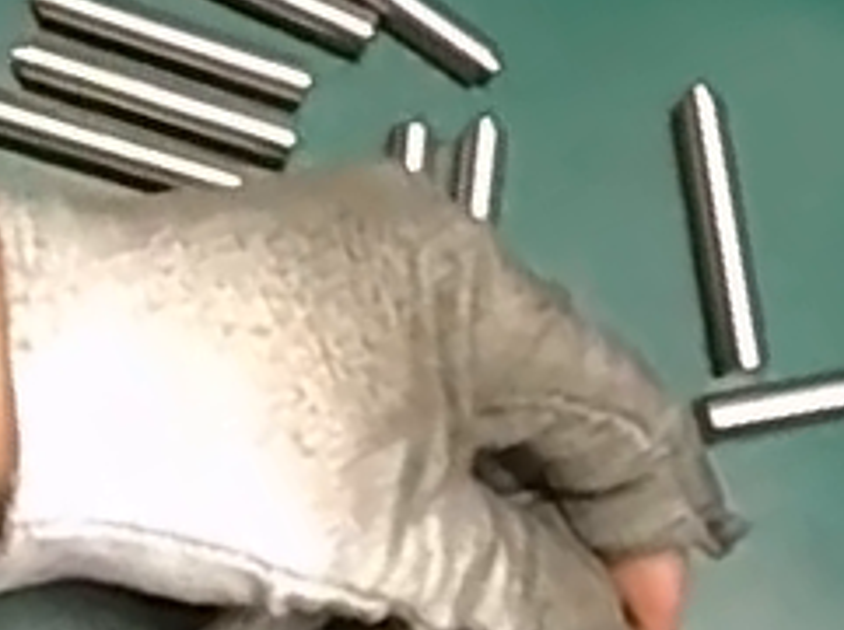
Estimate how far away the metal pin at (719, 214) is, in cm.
33.5
